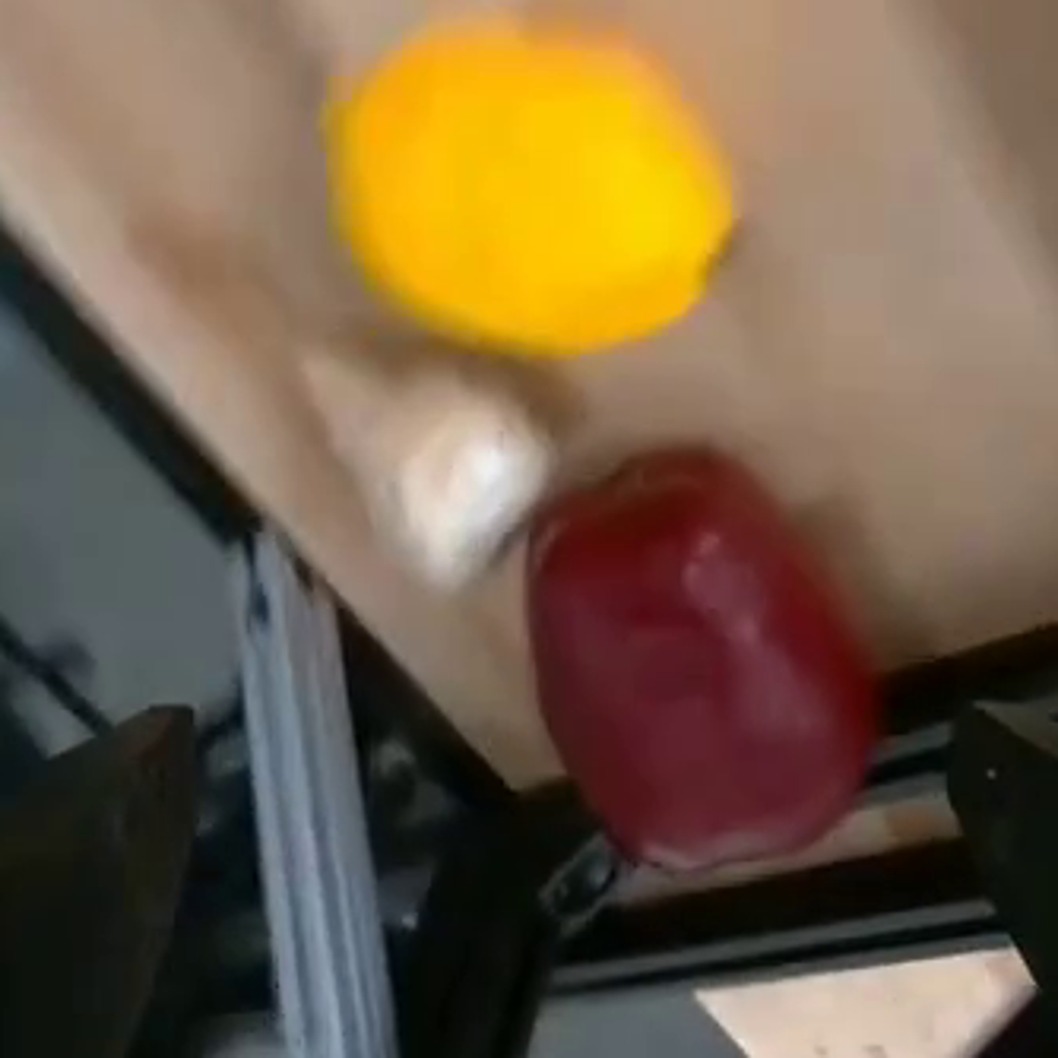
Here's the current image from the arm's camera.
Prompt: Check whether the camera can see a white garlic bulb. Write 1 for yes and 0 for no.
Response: 1

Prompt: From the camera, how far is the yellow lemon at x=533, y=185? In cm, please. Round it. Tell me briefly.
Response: 16 cm or so.

